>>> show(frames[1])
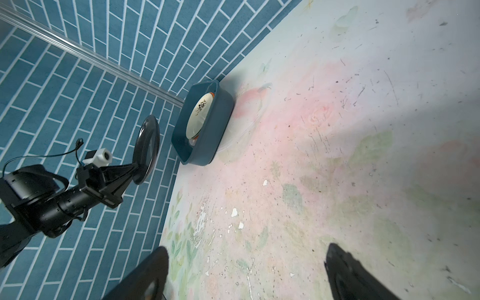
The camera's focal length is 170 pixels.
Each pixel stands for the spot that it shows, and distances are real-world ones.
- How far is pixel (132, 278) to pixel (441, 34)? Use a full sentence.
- The direct distance between pixel (132, 278) and pixel (441, 34) works out to 12.8 in.
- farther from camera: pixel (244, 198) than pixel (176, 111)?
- nope
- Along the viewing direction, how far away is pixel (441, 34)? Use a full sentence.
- The camera depth at pixel (441, 34) is 7.0 in.
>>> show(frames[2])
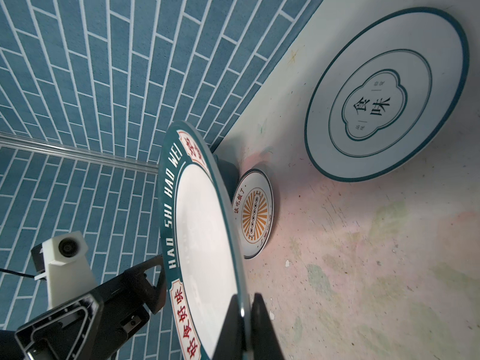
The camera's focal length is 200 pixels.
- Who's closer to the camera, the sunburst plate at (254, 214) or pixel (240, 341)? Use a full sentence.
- In this photo, of the sunburst plate at (254, 214) and pixel (240, 341), the one closer to the camera is pixel (240, 341).
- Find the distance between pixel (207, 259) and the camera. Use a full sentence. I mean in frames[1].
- The camera sees pixel (207, 259) at a depth of 15.2 in.
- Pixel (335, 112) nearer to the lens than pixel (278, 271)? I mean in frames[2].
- yep
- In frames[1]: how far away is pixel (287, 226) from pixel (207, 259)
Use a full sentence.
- Pixel (207, 259) and pixel (287, 226) sit about 9.1 in from each other.
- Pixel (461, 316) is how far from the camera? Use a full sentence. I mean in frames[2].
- The camera sees pixel (461, 316) at a depth of 6.0 in.
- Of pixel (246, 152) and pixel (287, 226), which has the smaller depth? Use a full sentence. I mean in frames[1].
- Of pixel (246, 152) and pixel (287, 226), nearest the camera position is pixel (287, 226).
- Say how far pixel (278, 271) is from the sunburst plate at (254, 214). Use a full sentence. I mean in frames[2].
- Taking depth into account, pixel (278, 271) and the sunburst plate at (254, 214) are 5.0 in apart.
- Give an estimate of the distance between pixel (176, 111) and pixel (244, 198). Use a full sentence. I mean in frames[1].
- The distance separating pixel (176, 111) and pixel (244, 198) is roughly 27.8 in.
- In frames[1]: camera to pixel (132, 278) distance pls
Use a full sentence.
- The distance from the camera to pixel (132, 278) is 2.9 in.
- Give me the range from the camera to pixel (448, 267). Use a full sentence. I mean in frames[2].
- In camera coordinates, pixel (448, 267) has a depth of 6.5 in.
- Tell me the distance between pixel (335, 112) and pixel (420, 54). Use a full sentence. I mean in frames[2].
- The distance separating pixel (335, 112) and pixel (420, 54) is roughly 4.0 in.
